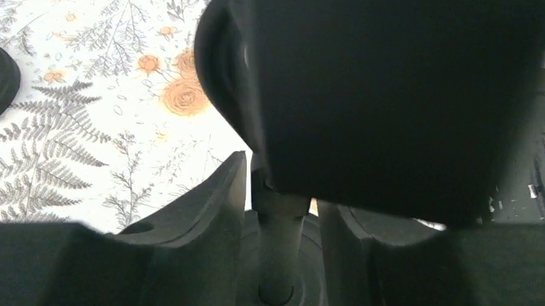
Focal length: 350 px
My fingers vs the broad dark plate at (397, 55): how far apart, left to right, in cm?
1.7 centimeters right
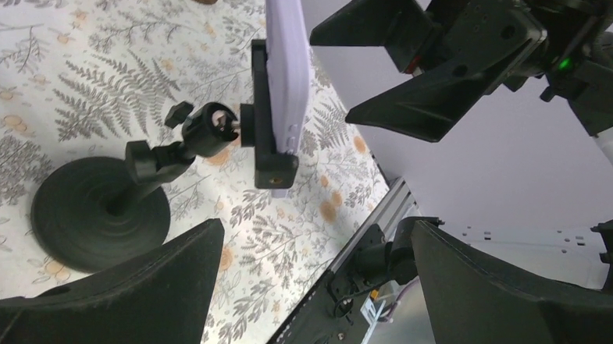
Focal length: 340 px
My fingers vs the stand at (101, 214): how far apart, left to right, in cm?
20.0 centimeters left
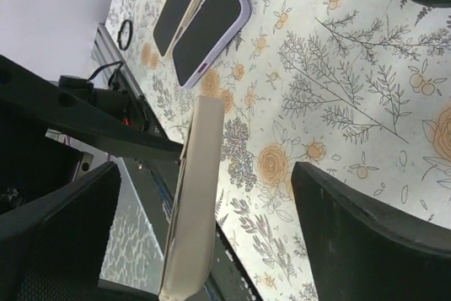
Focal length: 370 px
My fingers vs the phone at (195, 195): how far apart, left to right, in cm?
0.4 centimeters left
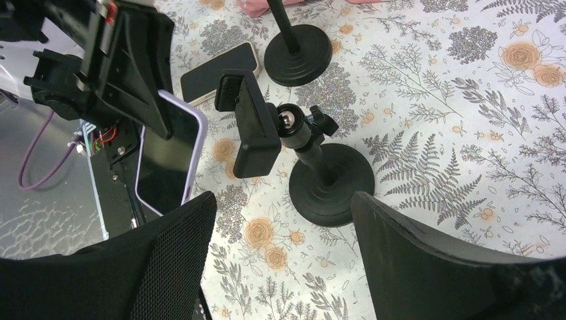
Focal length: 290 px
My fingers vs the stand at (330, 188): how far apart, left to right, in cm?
5.7 centimeters right
